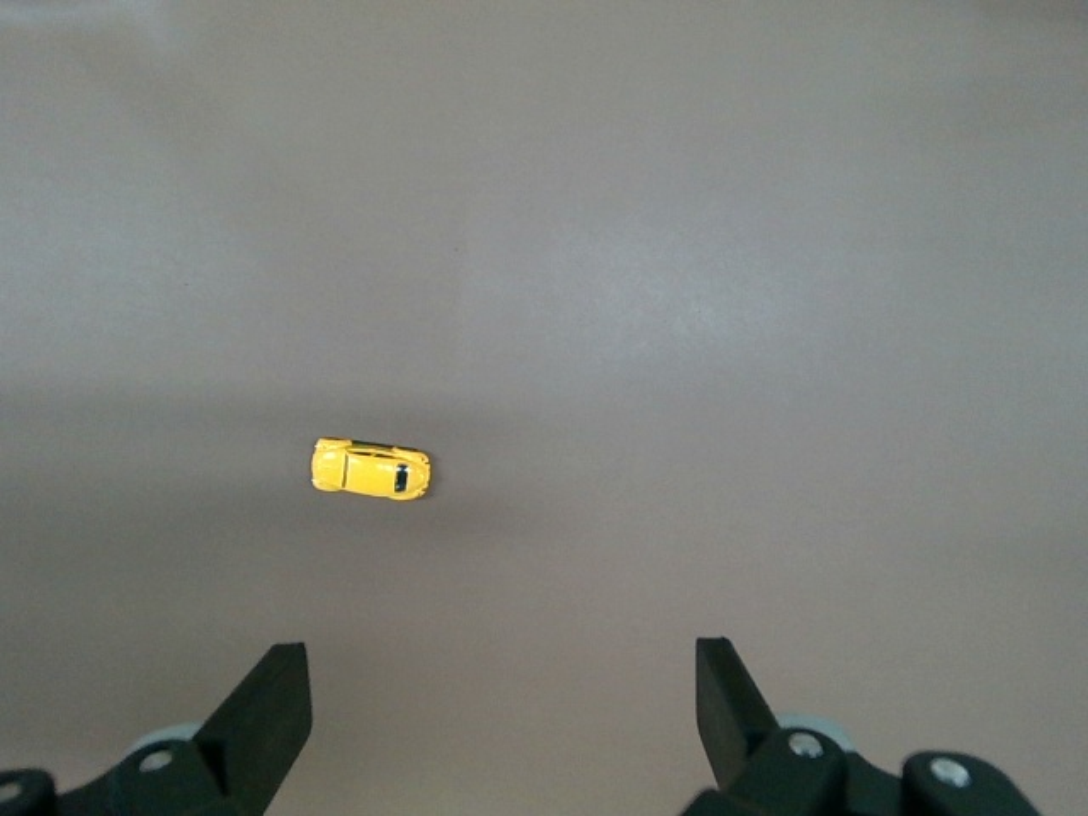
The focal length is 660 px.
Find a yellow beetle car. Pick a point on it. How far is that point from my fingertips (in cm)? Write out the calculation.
Where the fingertips would meet: at (504, 650), depth ≈ 16.4 cm
Yellow beetle car: at (352, 466), depth ≈ 56.7 cm
Ahead = object depth - fingertip depth = 56.7 - 16.4 = 40.3 cm
Right of the fingertips ≈ -15.8 cm
Down from the fingertips ≈ -1.1 cm
Straight-line distance = √(ahead² + right² + down²) = √(40.3² + (-15.8)² + (-1.1)²) = 43.3 cm
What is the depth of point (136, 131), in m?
0.580
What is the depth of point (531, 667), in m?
0.626
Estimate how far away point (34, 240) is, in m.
0.590
